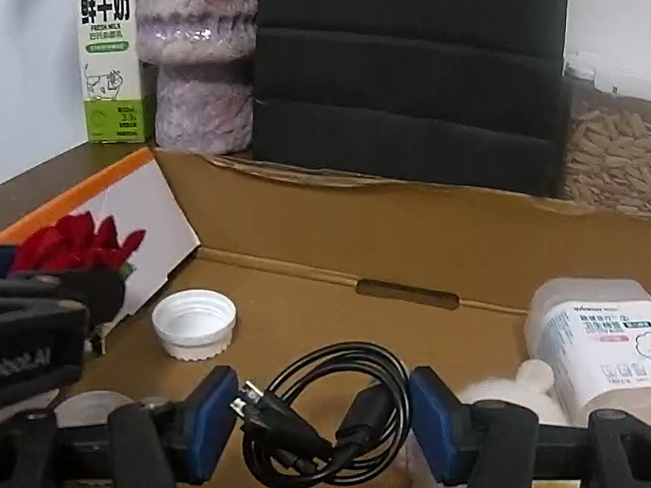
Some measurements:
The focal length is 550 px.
[request] In a left-right mirrored copy of the photo, which side of the white bottle at x=612, y=351 is the white cap at x=195, y=323 on, right or left?
[reply] right
[request] Filling the blank in 'the white bottle at x=612, y=351 is to the ___ of the white cap at x=195, y=323', which word makes it false, right or left?
[reply] left
